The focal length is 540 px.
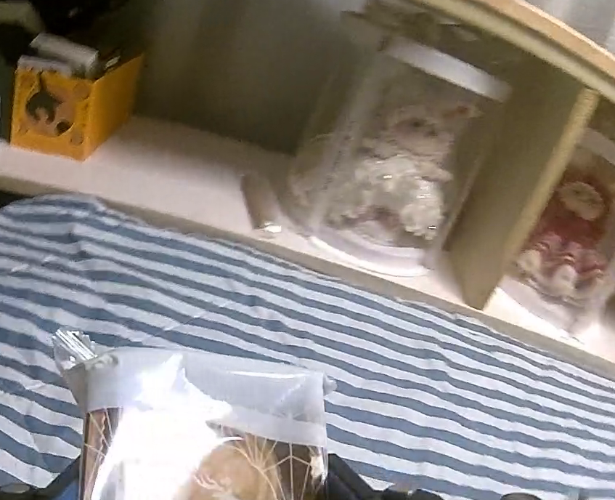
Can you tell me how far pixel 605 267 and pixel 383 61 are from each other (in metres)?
0.33

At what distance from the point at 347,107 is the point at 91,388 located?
1.298 feet

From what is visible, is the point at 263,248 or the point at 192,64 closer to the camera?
the point at 263,248

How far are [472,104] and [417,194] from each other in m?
0.10

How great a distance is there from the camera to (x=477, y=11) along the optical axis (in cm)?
39.2

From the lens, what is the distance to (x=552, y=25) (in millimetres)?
386

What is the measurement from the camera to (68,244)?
0.40 metres

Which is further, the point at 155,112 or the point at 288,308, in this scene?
the point at 155,112

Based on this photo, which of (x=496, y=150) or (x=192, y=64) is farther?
(x=192, y=64)

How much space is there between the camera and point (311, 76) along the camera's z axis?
0.71 m

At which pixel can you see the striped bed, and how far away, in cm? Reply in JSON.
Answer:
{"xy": [393, 389], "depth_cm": 40.2}

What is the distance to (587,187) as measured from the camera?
22.82 inches

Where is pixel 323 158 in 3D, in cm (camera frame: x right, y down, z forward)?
(1.6, -8.6, 50.4)

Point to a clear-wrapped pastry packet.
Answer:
[205, 462]

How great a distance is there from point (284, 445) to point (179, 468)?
0.091 feet

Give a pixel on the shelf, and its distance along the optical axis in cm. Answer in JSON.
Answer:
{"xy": [183, 171], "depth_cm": 56.6}

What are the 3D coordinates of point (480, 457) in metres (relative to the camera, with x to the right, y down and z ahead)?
(0.139, 0.153, 0.384)

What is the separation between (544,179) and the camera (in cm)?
46.3

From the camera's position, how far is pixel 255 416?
5.29 inches

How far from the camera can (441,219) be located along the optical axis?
53.9cm
